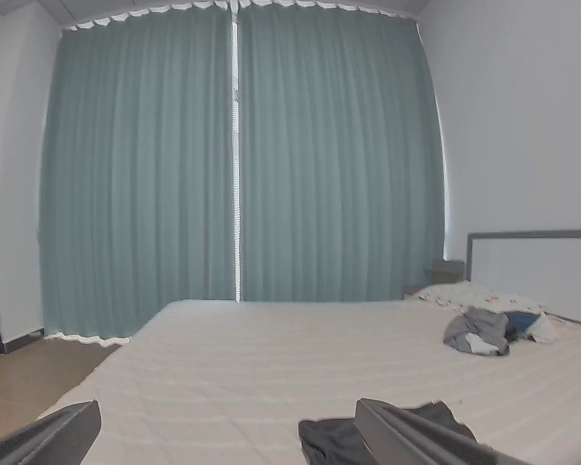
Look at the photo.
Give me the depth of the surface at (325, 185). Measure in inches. Roughly 81.9 in
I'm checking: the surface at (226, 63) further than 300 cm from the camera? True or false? False
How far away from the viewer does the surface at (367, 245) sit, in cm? Roughly 211.4 cm
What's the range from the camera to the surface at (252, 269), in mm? Roughly 1961 mm
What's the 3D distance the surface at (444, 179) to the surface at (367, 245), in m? Roughly 0.901 m
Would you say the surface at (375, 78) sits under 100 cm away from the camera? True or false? False
